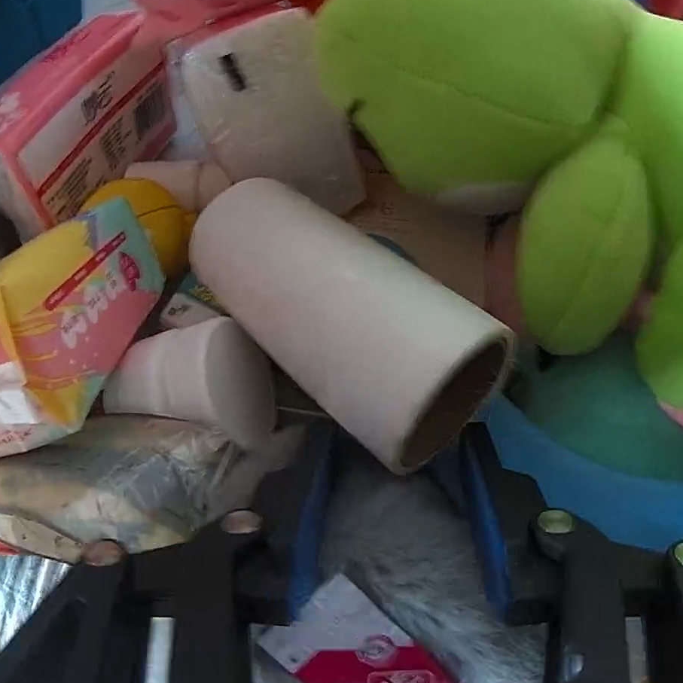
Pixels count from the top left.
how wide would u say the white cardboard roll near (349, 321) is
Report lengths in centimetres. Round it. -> 4 centimetres
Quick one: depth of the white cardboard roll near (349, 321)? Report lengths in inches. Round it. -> 4 inches
